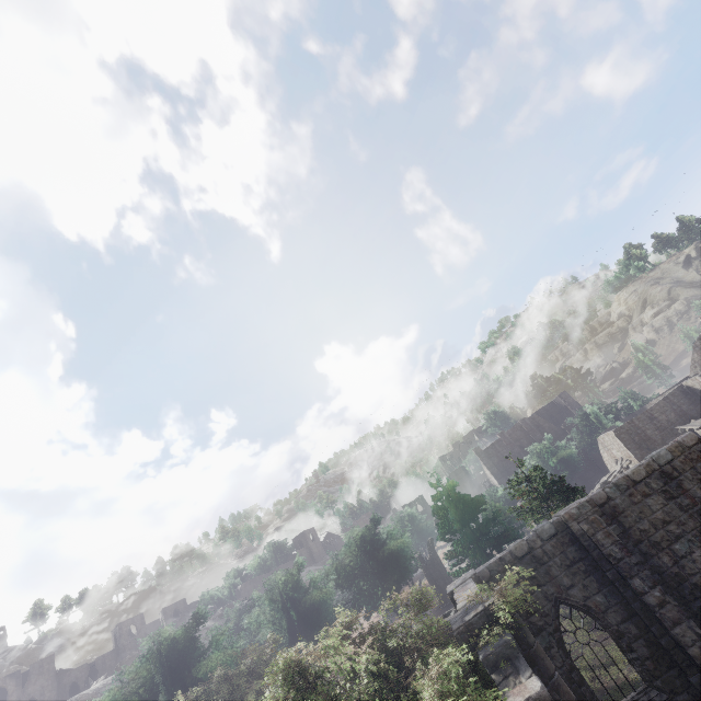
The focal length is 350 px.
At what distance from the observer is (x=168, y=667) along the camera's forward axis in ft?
90.7

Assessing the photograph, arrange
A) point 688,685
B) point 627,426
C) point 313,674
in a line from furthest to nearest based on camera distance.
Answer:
1. point 627,426
2. point 688,685
3. point 313,674

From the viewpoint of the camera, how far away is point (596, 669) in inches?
706

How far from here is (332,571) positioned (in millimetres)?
41156

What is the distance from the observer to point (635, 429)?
121ft

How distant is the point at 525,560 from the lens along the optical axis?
41.4 feet

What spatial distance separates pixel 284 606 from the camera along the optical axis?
37.2 m

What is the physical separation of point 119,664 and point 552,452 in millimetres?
92775

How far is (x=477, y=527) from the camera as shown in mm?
28281

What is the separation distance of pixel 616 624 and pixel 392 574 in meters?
33.8

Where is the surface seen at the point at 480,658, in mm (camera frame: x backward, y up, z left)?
(-7465, -6567, -2764)

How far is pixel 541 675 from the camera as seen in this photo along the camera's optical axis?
7672mm

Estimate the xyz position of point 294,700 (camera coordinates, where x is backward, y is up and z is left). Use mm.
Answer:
(-7355, -7344, 1184)

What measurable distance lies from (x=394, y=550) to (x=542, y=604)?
33.2m

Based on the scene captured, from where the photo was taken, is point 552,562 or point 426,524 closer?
point 552,562

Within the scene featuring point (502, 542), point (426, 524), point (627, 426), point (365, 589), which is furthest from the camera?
point (426, 524)

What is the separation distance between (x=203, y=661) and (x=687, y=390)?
5338cm

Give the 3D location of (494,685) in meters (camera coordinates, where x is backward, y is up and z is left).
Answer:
(-7.56, -7.22, -3.11)

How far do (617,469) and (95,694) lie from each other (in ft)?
307

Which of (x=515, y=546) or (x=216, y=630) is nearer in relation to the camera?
(x=515, y=546)

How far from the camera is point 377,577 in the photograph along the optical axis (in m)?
38.9

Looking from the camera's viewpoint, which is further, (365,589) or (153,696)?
(365,589)

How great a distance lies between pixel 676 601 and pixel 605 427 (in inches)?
1787
